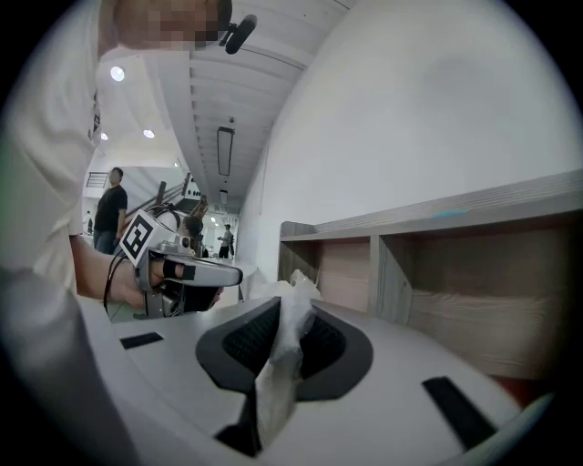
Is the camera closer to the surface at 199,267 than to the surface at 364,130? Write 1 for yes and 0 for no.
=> 1
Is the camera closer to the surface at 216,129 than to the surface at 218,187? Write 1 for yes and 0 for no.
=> 1
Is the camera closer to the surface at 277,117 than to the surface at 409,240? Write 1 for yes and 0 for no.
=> 0
